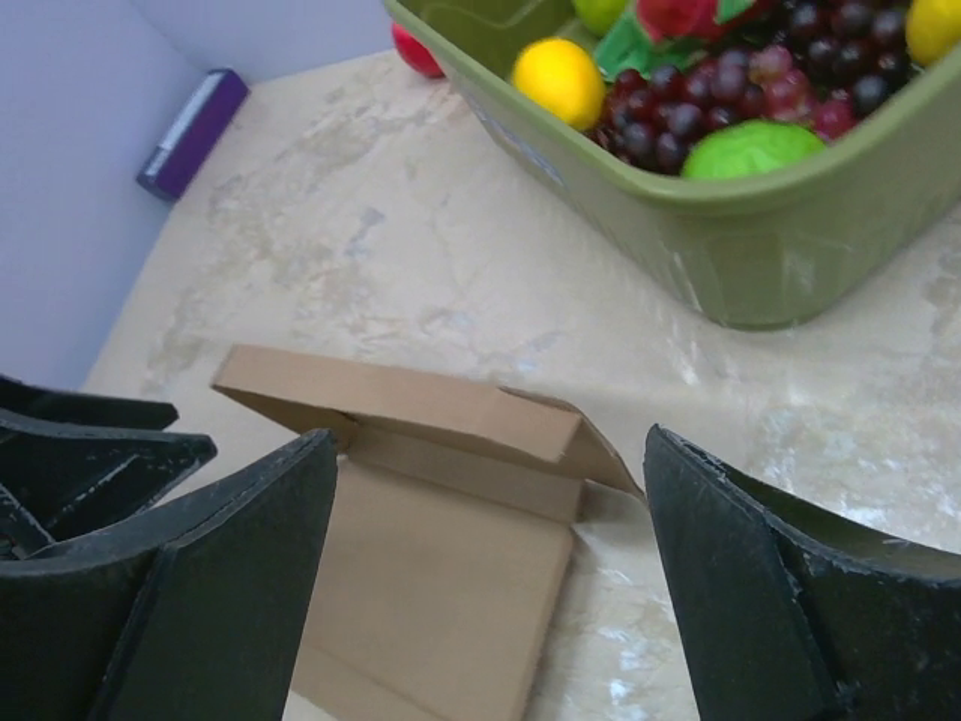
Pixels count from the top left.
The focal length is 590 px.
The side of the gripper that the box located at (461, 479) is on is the left.
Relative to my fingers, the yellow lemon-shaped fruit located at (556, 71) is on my right.
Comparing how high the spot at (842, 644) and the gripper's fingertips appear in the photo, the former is lower.
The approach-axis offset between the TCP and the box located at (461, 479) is 123 mm.
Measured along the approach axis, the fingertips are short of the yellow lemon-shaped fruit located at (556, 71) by 347 mm.
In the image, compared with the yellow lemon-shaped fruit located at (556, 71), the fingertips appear lower.
